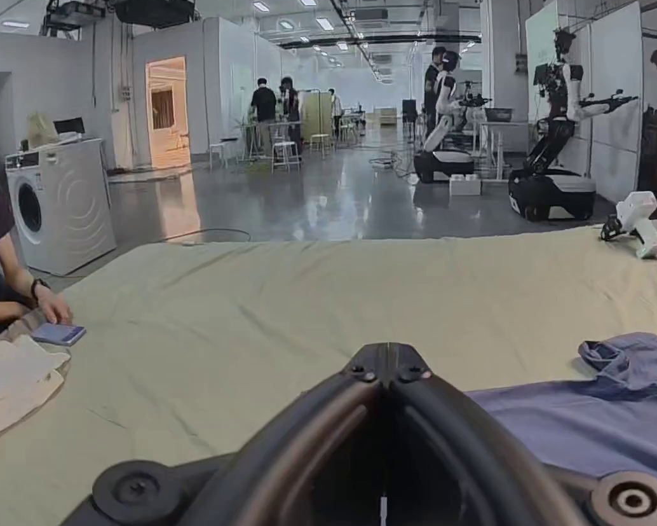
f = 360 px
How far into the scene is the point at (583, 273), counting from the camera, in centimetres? Somewhere near 73.5 cm.
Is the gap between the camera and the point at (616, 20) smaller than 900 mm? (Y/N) N
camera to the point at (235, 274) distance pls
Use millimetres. Estimated at 949 mm.
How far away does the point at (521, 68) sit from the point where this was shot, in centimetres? The camera is 457.1 cm from the point at (521, 68).
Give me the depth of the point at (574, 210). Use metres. It's 2.314 m away.
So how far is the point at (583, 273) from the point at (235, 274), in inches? I get 35.0 in.
